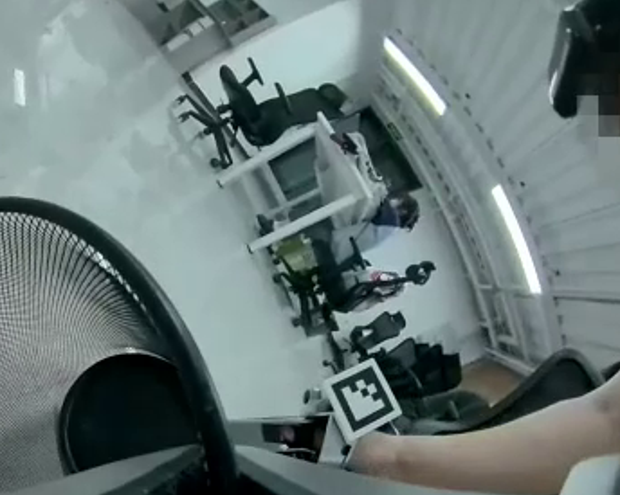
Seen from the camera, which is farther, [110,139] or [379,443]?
[110,139]

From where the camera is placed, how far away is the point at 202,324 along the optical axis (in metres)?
0.653

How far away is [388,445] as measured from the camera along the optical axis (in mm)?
240

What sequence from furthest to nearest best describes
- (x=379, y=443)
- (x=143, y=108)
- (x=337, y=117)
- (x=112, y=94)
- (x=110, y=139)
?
(x=337, y=117) > (x=143, y=108) > (x=112, y=94) > (x=110, y=139) > (x=379, y=443)

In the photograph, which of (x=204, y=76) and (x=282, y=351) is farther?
(x=204, y=76)

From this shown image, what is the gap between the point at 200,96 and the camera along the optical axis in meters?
3.098

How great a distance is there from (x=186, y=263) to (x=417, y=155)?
187.00 inches

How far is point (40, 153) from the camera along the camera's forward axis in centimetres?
35.2

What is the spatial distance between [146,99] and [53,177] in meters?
1.031

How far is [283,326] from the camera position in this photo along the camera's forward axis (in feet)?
5.251

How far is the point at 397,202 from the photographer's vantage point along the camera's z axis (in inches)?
79.98

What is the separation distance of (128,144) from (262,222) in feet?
4.809

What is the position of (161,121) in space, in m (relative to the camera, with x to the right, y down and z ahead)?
(-0.656, -0.651, 1.182)

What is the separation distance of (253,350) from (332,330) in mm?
1509

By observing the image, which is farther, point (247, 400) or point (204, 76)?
point (204, 76)

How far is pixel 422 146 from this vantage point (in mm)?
4704

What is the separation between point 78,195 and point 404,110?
5.012 meters

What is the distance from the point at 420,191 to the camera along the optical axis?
4.843 m

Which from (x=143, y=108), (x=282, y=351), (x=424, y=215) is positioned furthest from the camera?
(x=424, y=215)

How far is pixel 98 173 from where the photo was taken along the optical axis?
509mm

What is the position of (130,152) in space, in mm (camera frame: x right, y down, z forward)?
(-515, -327, 723)

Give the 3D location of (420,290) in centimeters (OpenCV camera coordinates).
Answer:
(180.0, 62.7, 454.9)

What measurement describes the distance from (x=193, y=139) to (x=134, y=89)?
58.1 centimetres
